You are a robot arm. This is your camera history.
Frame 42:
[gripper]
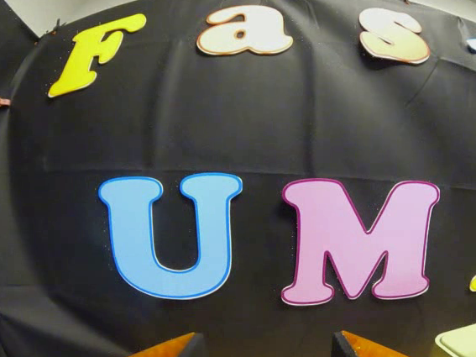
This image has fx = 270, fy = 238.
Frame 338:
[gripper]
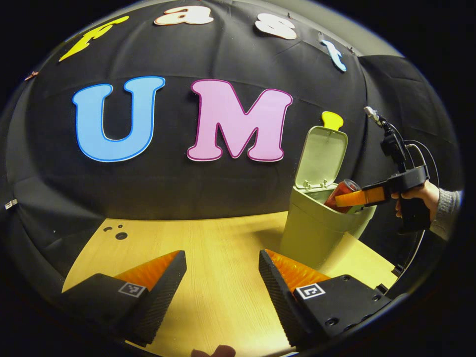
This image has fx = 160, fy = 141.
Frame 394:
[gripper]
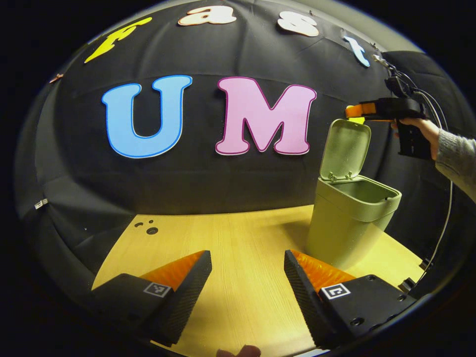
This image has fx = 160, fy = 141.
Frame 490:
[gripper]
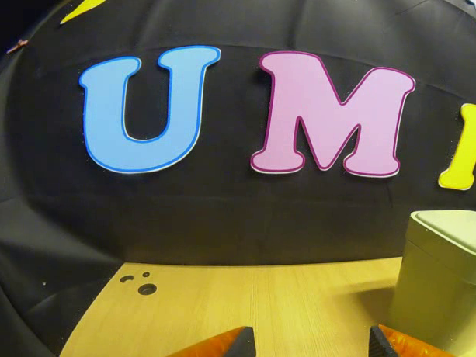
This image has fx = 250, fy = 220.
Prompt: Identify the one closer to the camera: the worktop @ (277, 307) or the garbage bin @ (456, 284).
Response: The garbage bin.

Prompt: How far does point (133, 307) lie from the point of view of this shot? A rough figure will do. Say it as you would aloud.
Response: Five hundred seven millimetres.

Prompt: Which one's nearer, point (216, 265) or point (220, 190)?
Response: Point (220, 190).

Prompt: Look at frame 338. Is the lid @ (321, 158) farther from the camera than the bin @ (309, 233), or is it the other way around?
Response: The lid.

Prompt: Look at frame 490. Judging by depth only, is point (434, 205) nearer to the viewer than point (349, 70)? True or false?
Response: False.

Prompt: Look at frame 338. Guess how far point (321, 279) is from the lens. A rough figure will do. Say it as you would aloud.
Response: Seventy-nine millimetres.

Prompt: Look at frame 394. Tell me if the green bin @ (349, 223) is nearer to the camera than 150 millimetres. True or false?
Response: False.

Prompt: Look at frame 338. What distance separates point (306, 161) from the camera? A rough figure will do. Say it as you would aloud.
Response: Four hundred two millimetres.

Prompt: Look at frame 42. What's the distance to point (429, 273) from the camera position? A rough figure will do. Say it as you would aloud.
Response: Four hundred forty-six millimetres.

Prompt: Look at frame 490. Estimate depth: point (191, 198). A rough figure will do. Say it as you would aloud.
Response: Five hundred seventy-two millimetres.

